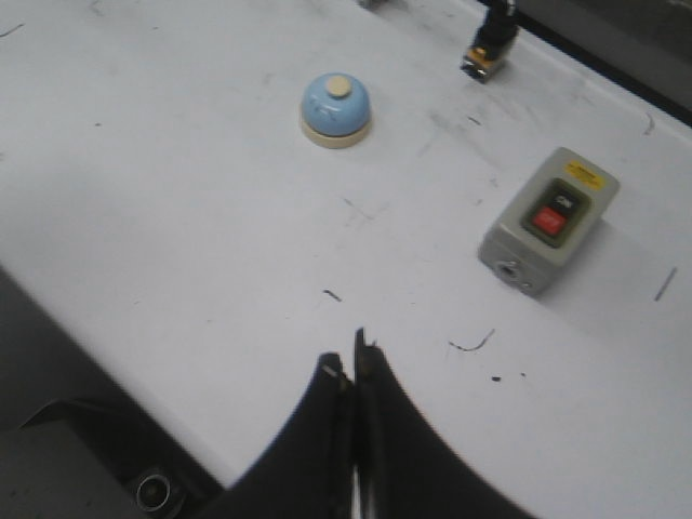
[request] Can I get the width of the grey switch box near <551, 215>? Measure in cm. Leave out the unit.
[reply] 5.3
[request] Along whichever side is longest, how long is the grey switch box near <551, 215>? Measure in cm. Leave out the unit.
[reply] 10.8
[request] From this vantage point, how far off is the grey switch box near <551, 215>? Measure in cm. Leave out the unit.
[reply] 37.4
